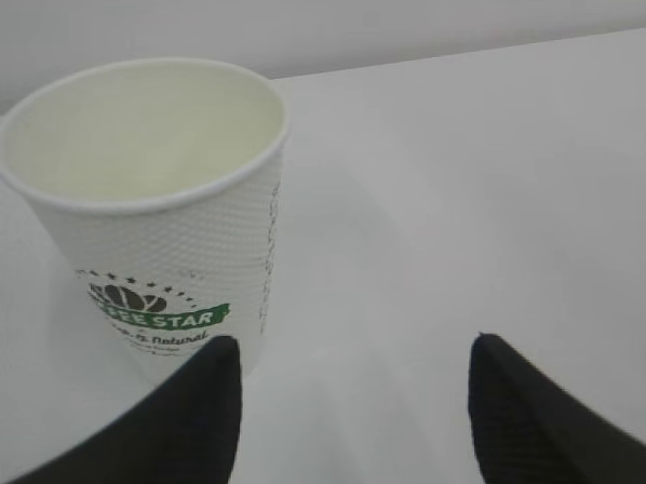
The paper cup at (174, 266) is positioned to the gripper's left.
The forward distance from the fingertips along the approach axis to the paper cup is 5.5 cm.
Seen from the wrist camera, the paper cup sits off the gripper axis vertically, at 0.2 cm up.
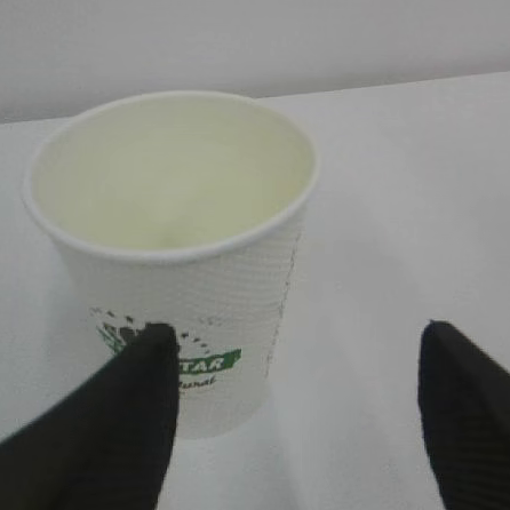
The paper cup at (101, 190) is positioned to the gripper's left.
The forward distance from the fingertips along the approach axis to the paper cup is 9.6 cm.
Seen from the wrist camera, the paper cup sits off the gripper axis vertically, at 0.8 cm up.
